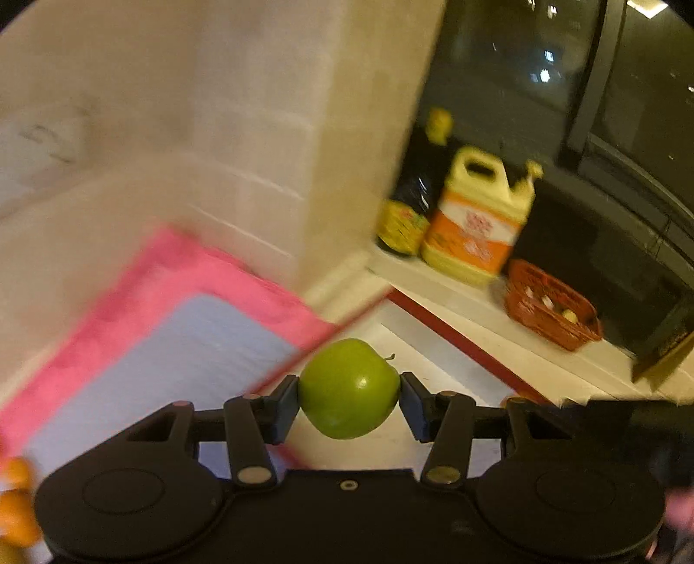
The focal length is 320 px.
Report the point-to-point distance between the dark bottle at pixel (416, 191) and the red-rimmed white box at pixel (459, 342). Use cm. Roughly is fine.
28 centimeters
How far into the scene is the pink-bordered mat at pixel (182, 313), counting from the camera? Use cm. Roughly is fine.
38 centimeters
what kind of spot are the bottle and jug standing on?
a pale ledge by a window
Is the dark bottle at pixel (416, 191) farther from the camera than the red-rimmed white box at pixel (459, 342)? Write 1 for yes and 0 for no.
1
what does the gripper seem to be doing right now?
it's holding a green apple, apparently to move it.
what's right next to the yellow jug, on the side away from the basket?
a dark bottle
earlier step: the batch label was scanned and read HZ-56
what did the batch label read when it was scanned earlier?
HZ-56
